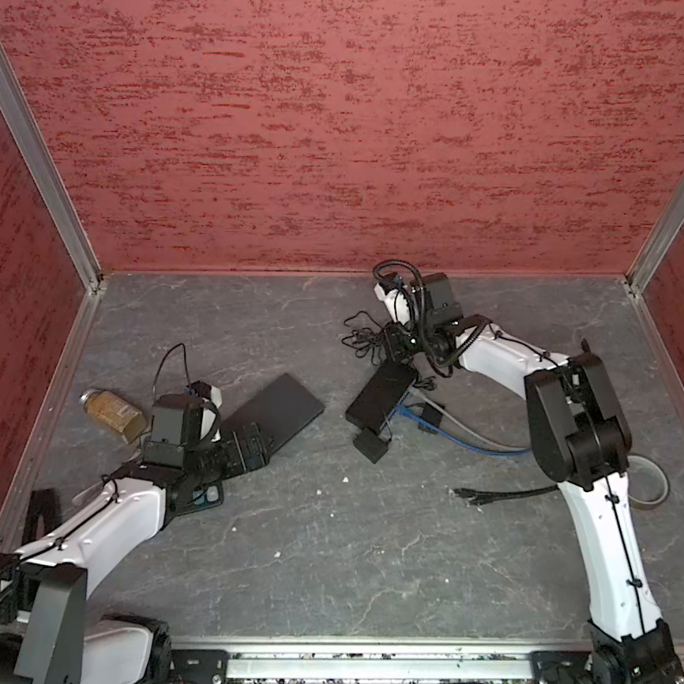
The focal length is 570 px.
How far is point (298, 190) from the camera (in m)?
1.105
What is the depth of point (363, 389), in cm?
102.2
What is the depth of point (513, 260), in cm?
124.3
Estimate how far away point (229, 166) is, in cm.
106.3
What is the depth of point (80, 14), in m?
0.859
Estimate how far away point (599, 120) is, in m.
0.993
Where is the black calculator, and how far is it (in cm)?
(208, 492), 90.7 cm
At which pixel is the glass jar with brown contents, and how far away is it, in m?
(122, 418), 0.957 m
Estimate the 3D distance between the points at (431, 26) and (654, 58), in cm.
36.7
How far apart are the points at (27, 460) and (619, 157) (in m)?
1.200
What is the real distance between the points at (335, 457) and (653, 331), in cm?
75.7
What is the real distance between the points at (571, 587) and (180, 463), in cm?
59.4
